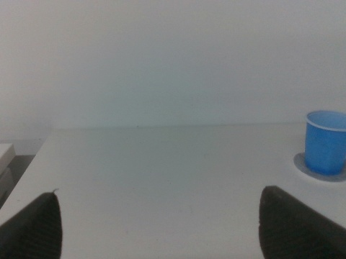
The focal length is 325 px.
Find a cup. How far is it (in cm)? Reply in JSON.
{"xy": [331, 141], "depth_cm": 44.2}
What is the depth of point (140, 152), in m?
0.557
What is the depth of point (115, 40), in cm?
57.7
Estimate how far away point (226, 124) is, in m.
0.647
